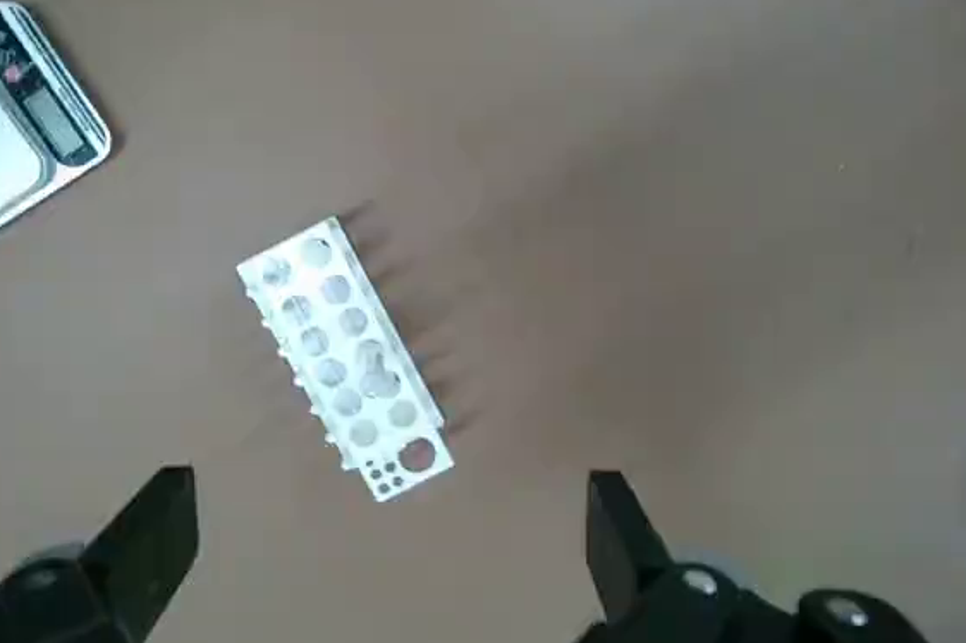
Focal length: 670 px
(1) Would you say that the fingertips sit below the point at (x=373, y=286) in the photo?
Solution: Yes.
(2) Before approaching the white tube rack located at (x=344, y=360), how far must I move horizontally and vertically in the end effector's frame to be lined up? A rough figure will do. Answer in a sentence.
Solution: Shift 7 centimetres left and 7 centimetres down.
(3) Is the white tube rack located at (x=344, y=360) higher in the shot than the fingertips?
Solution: Yes.
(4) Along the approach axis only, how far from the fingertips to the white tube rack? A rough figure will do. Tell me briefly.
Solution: 36 centimetres from the fingertips.
